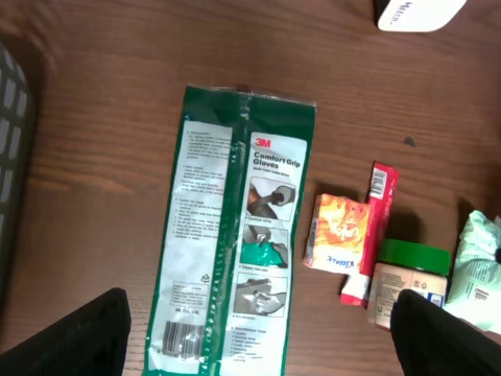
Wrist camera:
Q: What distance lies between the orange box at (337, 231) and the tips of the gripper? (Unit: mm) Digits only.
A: 255
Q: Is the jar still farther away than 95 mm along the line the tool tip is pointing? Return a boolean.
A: true
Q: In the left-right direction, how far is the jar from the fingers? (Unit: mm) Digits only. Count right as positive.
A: 142
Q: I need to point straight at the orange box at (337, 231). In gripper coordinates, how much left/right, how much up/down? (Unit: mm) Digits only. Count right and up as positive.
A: [79, -114]
